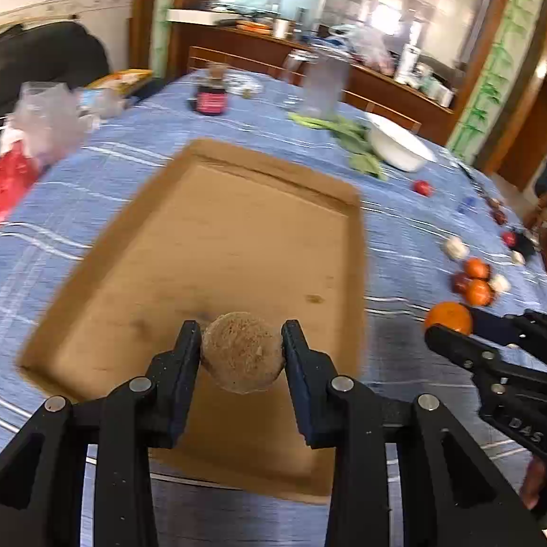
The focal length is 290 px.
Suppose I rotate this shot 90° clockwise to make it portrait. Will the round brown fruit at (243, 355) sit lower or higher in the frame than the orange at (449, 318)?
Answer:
Higher
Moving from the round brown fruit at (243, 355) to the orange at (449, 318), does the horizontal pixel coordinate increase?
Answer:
Yes
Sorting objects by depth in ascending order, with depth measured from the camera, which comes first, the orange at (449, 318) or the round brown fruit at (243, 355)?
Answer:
The round brown fruit
